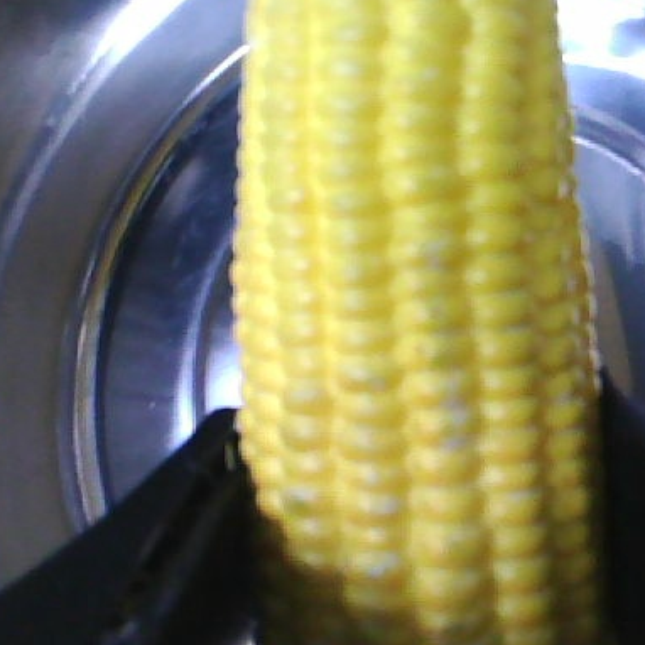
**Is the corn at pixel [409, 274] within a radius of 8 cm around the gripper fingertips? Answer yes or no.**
yes

